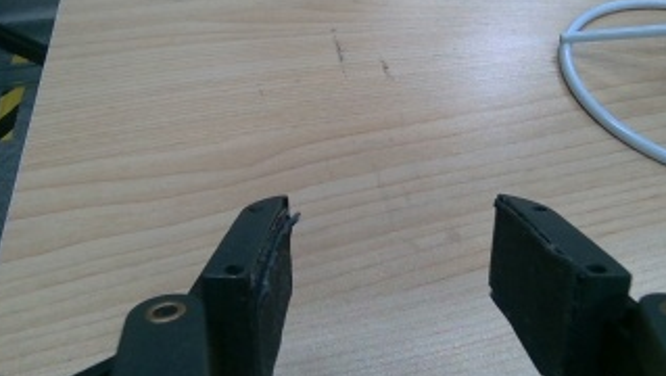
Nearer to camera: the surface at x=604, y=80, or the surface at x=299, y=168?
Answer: surface at x=299, y=168
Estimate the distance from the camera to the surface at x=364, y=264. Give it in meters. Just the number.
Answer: 0.164
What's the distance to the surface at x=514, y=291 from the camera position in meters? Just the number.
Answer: 0.092
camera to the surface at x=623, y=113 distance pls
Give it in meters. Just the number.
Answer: 0.207
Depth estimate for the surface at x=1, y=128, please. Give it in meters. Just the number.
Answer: 1.207
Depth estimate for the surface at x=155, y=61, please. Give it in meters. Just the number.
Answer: 0.237
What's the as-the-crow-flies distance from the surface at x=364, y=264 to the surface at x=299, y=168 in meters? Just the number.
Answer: 0.052
